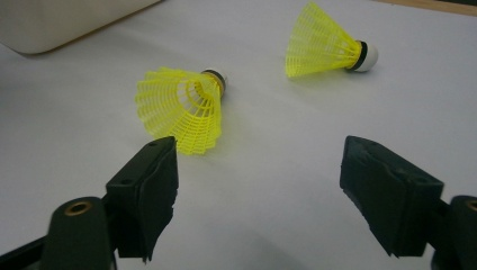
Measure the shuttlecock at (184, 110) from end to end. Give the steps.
Physical size: about 5.8 cm
Edges: (137, 109), (219, 111)
Apparent size = sqrt((219 - 137)^2 + (111 - 109)^2) = 82 px
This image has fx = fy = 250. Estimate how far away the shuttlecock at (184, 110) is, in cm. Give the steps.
Depth = focal length * physical size / apparent size = 250 * 5.8 / 82 = 17.7 cm
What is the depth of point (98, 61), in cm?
27.7
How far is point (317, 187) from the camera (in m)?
0.157
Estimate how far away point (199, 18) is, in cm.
33.9
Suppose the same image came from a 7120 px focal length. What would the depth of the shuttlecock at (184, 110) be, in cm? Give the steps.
Depth = focal length * physical size / apparent size = 7120 * 5.8 / 82 = 503.6 cm
